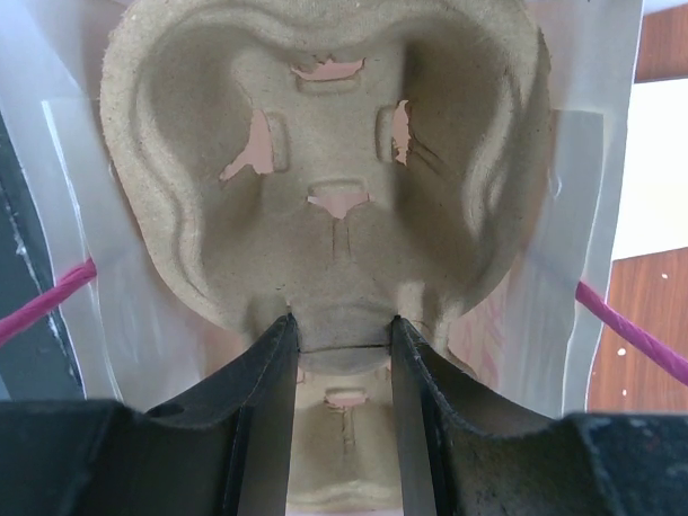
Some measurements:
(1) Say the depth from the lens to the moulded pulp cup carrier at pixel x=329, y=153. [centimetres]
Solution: 14.7 cm
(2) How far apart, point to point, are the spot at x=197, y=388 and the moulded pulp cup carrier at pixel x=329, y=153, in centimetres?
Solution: 9.1 cm
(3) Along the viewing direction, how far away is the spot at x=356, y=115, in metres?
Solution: 0.140 m
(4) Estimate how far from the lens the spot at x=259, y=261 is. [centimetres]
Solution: 14.3 cm
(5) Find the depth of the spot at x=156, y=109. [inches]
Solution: 4.2 in
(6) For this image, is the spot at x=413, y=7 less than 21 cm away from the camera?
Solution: Yep
